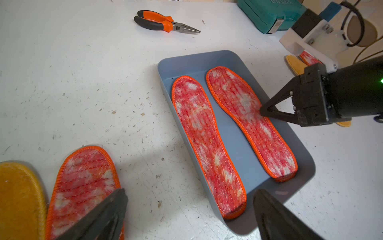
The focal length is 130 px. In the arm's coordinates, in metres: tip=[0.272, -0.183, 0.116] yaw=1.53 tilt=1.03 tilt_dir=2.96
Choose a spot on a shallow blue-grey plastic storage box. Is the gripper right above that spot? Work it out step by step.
Shallow blue-grey plastic storage box: pixel (165, 68)
Where the gripper would land: (173, 200)
Offset right in the picture ≈ -0.032 m
Offset up in the picture ≈ 0.203 m
Picture right, in the arm's axes = (cos(yaw), sin(yaw)) = (cos(1.53), sin(1.53)) = (0.041, 0.999)
Picture up, in the arm's axes = (-sin(yaw), cos(yaw)) = (-0.999, 0.041)
Move = offset right × picture right + offset up × picture up = -0.032 × (0.041, 0.999) + 0.203 × (-0.999, 0.041) = (-0.204, -0.024) m
Goal = tip + move = (0.272, -0.183) + (-0.204, -0.024) = (0.068, -0.207) m
Distance to move = √((-0.204)² + (-0.024)²) = 0.205 m
Lined up (within 0.02 m)? 0.205 ≥ 0.02, so no
